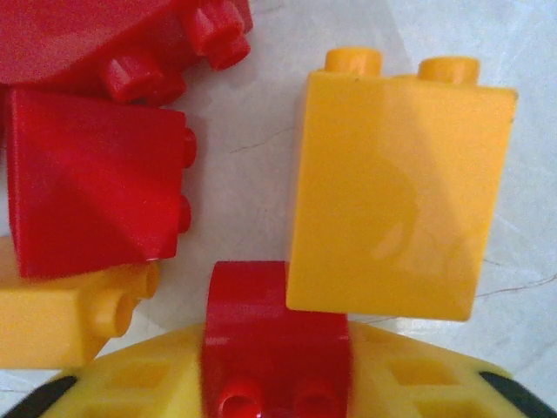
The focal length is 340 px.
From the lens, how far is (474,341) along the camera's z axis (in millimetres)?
93

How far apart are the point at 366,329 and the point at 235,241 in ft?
0.127

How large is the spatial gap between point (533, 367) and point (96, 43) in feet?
0.422

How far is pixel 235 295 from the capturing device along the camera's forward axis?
7.4 centimetres

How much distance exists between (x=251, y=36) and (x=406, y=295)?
0.063 metres

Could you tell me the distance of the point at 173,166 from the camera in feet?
0.232

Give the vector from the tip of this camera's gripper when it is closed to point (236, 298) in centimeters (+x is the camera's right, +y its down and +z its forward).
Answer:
(-0.9, -1.6, -2.0)

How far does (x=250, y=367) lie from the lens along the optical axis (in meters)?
0.070

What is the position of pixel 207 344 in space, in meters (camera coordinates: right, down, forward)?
(-0.014, 0.027, 0.070)

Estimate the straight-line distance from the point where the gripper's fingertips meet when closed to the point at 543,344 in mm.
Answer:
74

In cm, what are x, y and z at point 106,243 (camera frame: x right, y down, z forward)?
(-3.2, 0.6, 6.5)

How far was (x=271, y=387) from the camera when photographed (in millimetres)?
71

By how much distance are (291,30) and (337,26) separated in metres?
0.010

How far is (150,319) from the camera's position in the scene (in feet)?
0.303

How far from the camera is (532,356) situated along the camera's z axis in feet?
0.308

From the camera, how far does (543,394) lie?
96mm

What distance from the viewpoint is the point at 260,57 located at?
78mm

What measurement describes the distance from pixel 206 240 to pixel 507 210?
0.251ft

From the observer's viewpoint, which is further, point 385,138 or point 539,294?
point 539,294

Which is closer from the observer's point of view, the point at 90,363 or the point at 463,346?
the point at 90,363

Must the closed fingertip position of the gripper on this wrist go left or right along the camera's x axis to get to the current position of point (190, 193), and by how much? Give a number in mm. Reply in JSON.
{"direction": "left", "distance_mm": 21}

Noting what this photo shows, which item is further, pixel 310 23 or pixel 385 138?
pixel 310 23

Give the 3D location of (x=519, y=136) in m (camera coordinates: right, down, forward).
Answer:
(0.059, -0.018, 0.081)

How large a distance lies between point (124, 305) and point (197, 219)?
2.7 centimetres
